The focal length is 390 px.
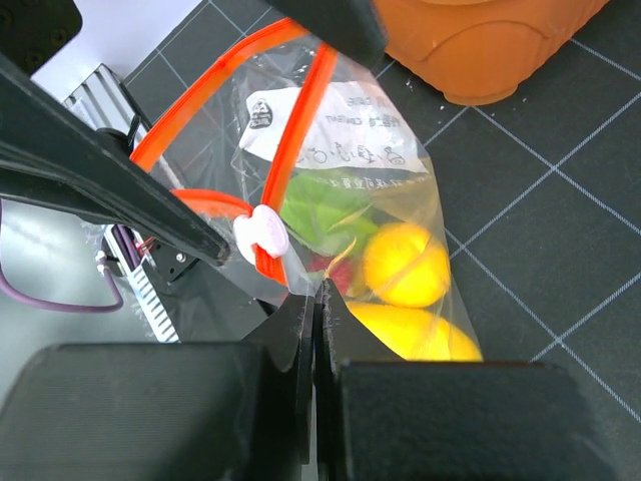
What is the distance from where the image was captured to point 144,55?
646 millimetres

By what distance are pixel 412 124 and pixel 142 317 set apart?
0.384m

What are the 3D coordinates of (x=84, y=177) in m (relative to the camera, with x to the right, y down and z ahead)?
(-0.050, -0.013, 0.082)

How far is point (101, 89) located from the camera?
609mm

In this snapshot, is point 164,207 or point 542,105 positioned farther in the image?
point 542,105

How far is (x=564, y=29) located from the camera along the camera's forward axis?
32.1cm

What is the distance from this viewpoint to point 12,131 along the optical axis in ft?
0.238

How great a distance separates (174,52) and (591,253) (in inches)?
23.23

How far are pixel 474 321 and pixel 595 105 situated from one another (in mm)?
226

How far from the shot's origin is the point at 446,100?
40.7 centimetres

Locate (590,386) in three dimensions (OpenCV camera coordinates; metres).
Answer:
(0.210, 0.114, 0.303)

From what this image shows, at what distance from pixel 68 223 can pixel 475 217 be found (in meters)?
0.549

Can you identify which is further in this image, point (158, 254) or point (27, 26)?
point (158, 254)

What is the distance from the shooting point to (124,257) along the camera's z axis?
0.509m

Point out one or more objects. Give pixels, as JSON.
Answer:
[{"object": "white label", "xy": [331, 135]}, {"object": "zip-top bag", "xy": [426, 195]}]

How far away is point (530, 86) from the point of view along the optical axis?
0.379m

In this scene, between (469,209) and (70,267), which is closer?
(469,209)

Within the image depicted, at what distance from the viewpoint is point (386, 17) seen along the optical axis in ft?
1.101
